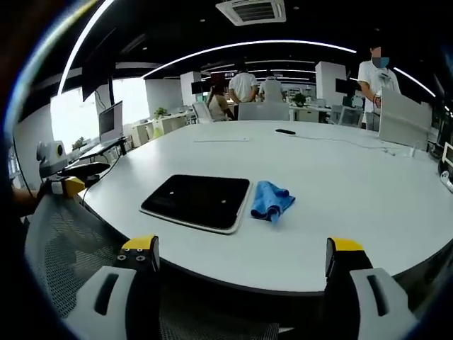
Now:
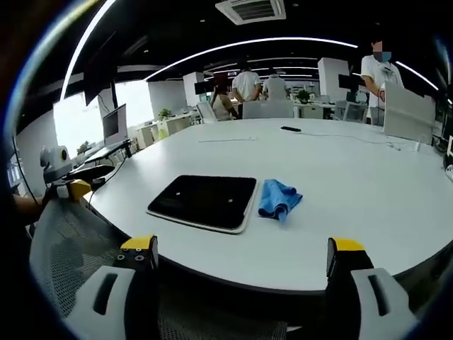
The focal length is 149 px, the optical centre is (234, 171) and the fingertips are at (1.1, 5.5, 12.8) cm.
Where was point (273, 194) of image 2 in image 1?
[266, 196]
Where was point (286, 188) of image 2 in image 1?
[279, 190]
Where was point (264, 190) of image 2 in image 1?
[257, 192]
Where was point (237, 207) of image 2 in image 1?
[230, 208]
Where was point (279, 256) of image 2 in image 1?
[271, 257]
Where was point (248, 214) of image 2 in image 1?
[241, 215]
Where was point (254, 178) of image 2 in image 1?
[247, 180]
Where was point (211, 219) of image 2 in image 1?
[204, 219]
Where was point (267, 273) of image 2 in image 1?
[260, 274]
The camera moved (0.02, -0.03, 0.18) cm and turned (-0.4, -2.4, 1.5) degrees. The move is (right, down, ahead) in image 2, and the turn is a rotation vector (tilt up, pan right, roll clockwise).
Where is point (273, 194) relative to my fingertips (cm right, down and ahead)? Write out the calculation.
Match in image 1: (266, 196)
Lens distortion: small
With the camera's turn undone = (266, 196) rotated by (0.4, 2.4, -1.5) degrees = (273, 194)
Disparity in x = 273 - 273 = 0 px, too small to triangulate
Depth by eye ~ 25.2 cm
Right of the camera = (x - centre x) * depth / focal length = (273 - 234) * 25.2 / 149 = 6.6 cm
Down from the camera = (y - centre y) * depth / focal length = (194 - 171) * 25.2 / 149 = 3.9 cm
From the fingertips = (right, down, depth) - fingertips = (6.6, 3.9, 25.2) - (1.1, 5.5, 12.8) = (5.5, -1.6, 12.4) cm
Between the fingers? no
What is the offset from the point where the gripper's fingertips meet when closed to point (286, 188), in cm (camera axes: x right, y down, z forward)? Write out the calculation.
Match in image 1: (279, 190)
Lens distortion: small
With the camera's turn undone = (279, 190) rotated by (0.4, 2.4, -1.5) degrees = (286, 188)
Disparity in x = 286 - 286 = 0 px, too small to triangulate
Depth by eye ~ 27.2 cm
Right of the camera ~ 9.9 cm
Down from the camera ~ 3.2 cm
From the fingertips = (right, down, depth) - fingertips = (9.9, 3.2, 27.2) - (1.1, 5.5, 12.8) = (8.8, -2.3, 14.4) cm
Between the fingers? no
